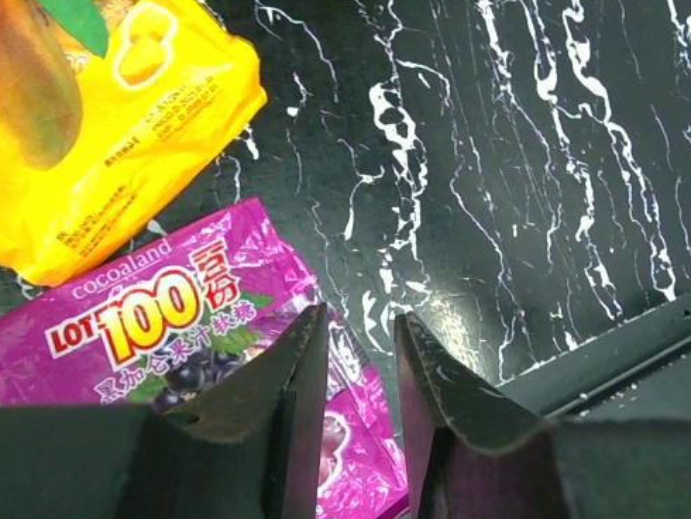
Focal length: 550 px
what depth is the orange-yellow bag located at <62, 117> at
Measure in mm. It's roughly 210 millimetres from the lens.
what depth is pixel <485, 216> at
Measure in mm. It's roughly 353 millimetres from the lens.
what depth is pixel <217, 444> at
Measure in mm. It's roughly 43 millimetres from the lens.
what depth is pixel <429, 319> at
Measure in mm. It's roughly 333 millimetres from the lens.
what depth is pixel <505, 426> at
Measure in mm. It's roughly 72 millimetres from the lens.
what depth is pixel <481, 61> at
Measure in mm. It's roughly 362 millimetres from the lens.
